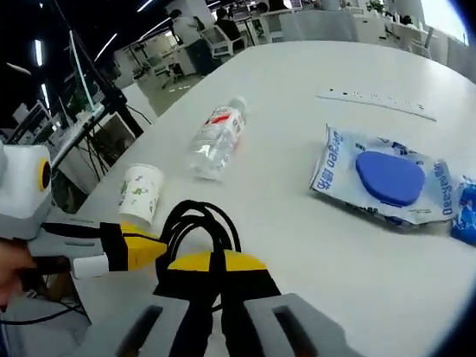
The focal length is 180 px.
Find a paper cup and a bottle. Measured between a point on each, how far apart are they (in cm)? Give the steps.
Paper cup: at (143, 182), depth ≈ 25.4 cm
Bottle: at (212, 146), depth ≈ 25.7 cm
Difference in the image plane ≈ 11.4 cm
Depth difference = 25.7 - 25.4 = 0.3 cm
Total distance = sqrt(difference in the image plane^2 + depth difference^2) = sqrt(11.4^2 + 0.3^2) = 11.4 cm
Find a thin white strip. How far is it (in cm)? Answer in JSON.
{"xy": [114, 35], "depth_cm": 351.3}
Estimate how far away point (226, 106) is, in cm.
29.9
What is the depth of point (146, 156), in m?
0.41
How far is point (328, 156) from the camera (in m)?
0.19
